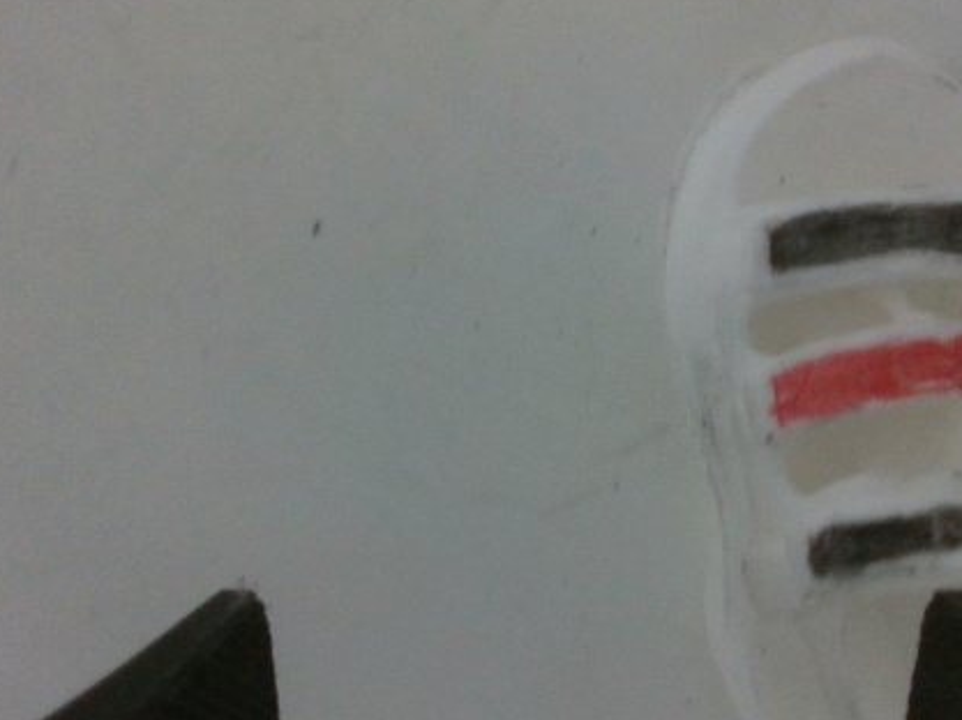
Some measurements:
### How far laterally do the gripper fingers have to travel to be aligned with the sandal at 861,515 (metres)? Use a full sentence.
Taken left-right from the claw, the sandal at 861,515 is located 0.046 metres to the right.

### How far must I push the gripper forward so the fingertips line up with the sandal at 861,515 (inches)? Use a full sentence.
Projected onto the approach axis, the distance from the fingertips to the sandal at 861,515 comes to 2.1 inches.

